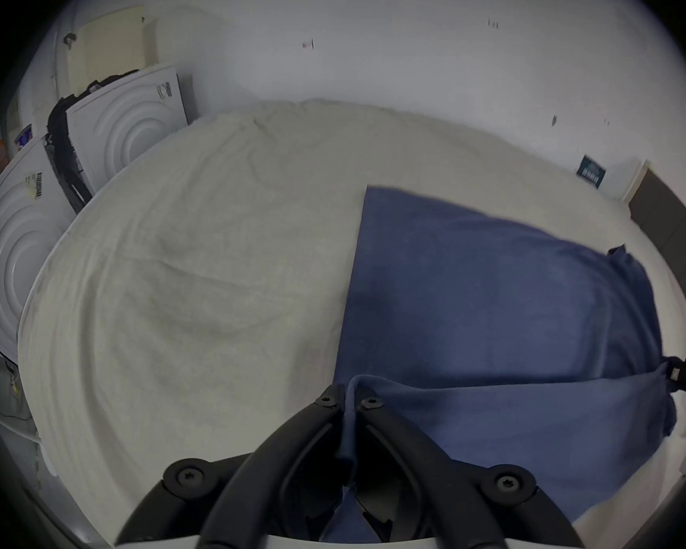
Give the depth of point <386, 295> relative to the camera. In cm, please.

17 cm

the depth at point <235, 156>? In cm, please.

34 cm

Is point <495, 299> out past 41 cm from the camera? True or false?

false

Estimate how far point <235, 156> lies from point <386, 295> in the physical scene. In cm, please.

36 cm

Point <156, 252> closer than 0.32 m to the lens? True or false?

true

